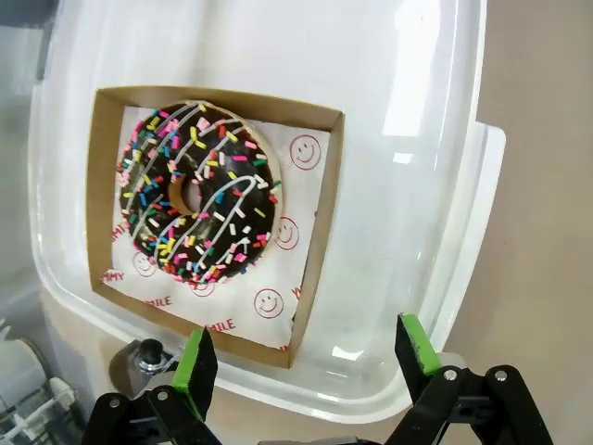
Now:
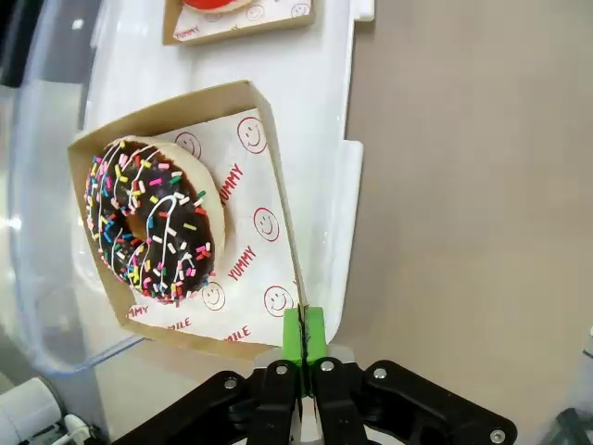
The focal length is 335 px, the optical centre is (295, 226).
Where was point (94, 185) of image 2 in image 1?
moved
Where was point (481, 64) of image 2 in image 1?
out of view
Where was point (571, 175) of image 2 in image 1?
out of view
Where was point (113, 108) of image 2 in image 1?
[84, 48]
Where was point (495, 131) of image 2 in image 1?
out of view
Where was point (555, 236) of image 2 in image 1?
out of view
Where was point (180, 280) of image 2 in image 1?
moved
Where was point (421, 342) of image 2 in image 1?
hidden
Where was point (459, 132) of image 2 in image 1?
out of view
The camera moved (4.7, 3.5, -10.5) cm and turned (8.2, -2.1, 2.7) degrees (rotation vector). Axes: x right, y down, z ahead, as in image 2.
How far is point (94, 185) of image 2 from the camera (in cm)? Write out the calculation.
Same point in image 1: it moved, so can't triangulate
Estimated depth ≈ 16.3 cm
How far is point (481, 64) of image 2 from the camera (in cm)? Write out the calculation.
Same point in image 1: out of view, so can't triangulate
Estimated depth ≈ 22.1 cm
